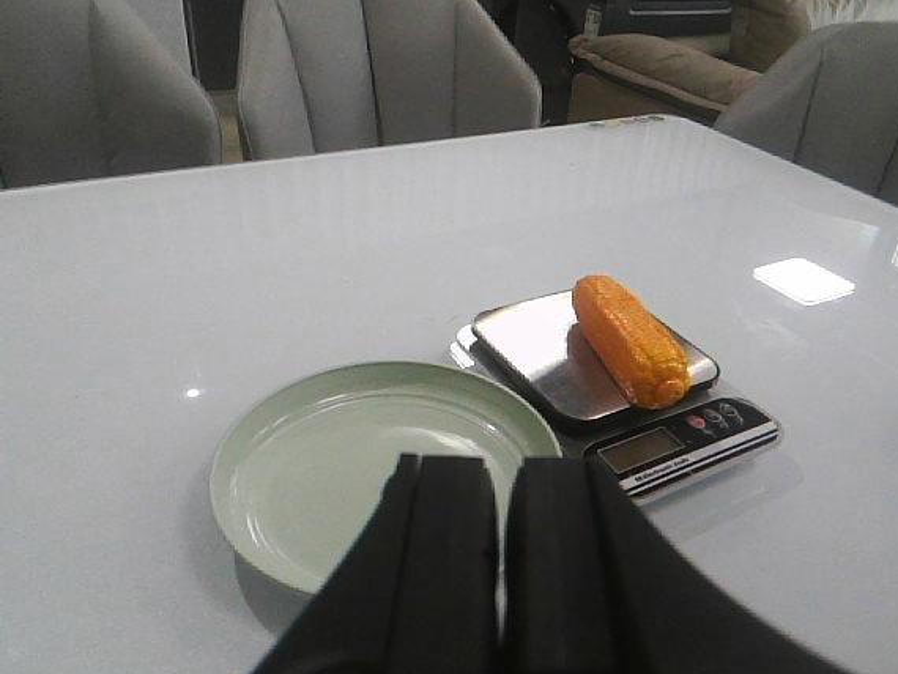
camera to the plate seen at (300, 474) distance pls

45.5 cm

What's the actual width across the corn seen at (641, 355)?

4.4 cm

distance camera the corn seen at (641, 355)

47.7 cm

Tell me how far into the scene the scale seen at (530, 347) sits, measured from the camera.

53.9 cm

